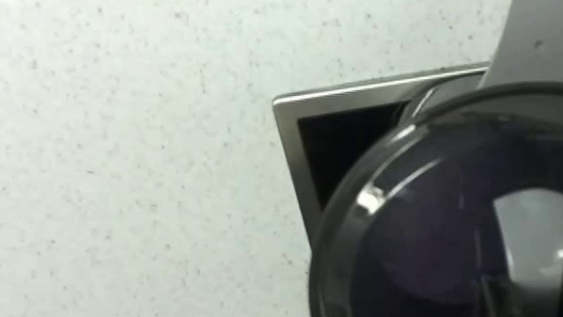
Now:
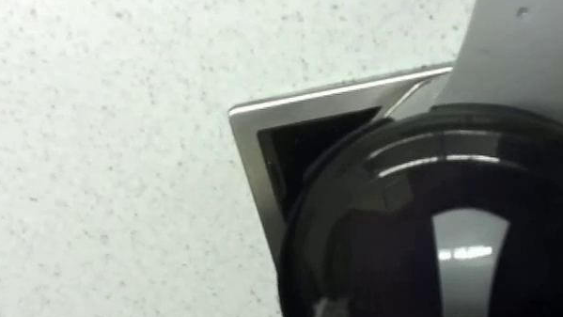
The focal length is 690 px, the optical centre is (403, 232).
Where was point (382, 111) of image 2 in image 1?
[410, 106]
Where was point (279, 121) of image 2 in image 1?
[317, 111]
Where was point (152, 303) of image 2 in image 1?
[194, 264]
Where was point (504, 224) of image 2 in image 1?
moved
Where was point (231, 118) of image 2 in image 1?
[274, 107]
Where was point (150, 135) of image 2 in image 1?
[200, 119]
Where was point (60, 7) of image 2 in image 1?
[125, 6]
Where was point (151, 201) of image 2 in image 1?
[198, 176]
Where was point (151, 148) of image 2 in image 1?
[201, 130]
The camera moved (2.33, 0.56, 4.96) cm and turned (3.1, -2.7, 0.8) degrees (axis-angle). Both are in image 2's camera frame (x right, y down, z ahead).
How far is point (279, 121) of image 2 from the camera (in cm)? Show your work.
Match in image 1: (317, 111)
Lens distortion: small
With the camera's turn undone = (317, 111) rotated by (-3.1, 2.7, -0.8) degrees = (349, 151)
Shift in x = 349 − 279 = 70 px
Pixels from centre = 349 − 403 = -54 px
Depth = (focal length × move right − pixels from centre × move ahead) ÷ shift = (690 × 2.33 − (-54) × 4.96) ÷ 70 = (1607.7 − (-267.84)) ÷ 70 = 1875.54 ÷ 70 = 26.8 cm
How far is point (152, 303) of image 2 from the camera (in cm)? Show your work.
Match in image 1: (194, 264)
Lens distortion: small
With the camera's turn undone = (194, 264) rotated by (-3.1, 2.7, -0.8) degrees = (229, 304)
Shift in x = 229 − 152 = 77 px
Pixels from centre = 229 − 403 = -174 px
Depth = (focal length × move right − pixels from centre × move ahead) ÷ shift = (690 × 2.33 − (-174) × 4.96) ÷ 77 = (1607.7 − (-863.04)) ÷ 77 = 2470.74 ÷ 77 = 32.1 cm
